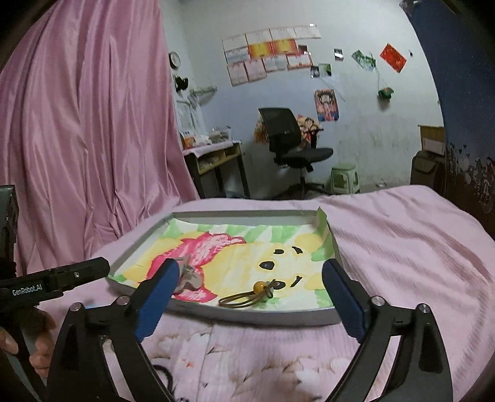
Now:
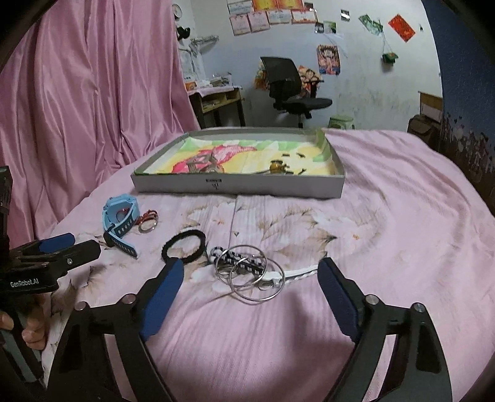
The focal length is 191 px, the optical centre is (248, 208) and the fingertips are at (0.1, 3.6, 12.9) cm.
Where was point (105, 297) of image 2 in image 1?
out of view
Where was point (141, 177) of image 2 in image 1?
[113, 281]
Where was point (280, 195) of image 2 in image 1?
[263, 326]
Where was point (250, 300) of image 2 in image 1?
out of view
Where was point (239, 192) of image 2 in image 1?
[216, 318]
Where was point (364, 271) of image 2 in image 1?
out of view
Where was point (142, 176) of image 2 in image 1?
[115, 282]
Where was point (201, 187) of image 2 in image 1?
[174, 310]
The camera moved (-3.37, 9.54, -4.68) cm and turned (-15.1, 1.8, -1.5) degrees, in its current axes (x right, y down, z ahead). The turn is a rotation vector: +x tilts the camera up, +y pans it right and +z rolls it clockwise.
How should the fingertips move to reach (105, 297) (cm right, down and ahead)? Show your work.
In image 1: out of view, so can't triangulate
Depth by eye ≈ 12.0 cm
Right of the camera ≈ -12.9 cm
Down from the camera ≈ 8.0 cm
From the fingertips = (right, down, depth) - fingertips = (-12.9, 8.0, 12.0) - (0.1, 3.6, 12.9) = (-13.0, 4.4, -0.9) cm
Between the fingers? no
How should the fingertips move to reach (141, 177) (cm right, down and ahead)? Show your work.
In image 1: (113, 281)
Lens distortion: too large to triangulate
Depth by eye ≈ 27.3 cm
Right of the camera ≈ -17.6 cm
Down from the camera ≈ -5.1 cm
From the fingertips = (right, down, depth) - fingertips = (-17.6, -5.1, 27.3) - (0.1, 3.6, 12.9) = (-17.7, -8.7, 14.4) cm
Between the fingers? no
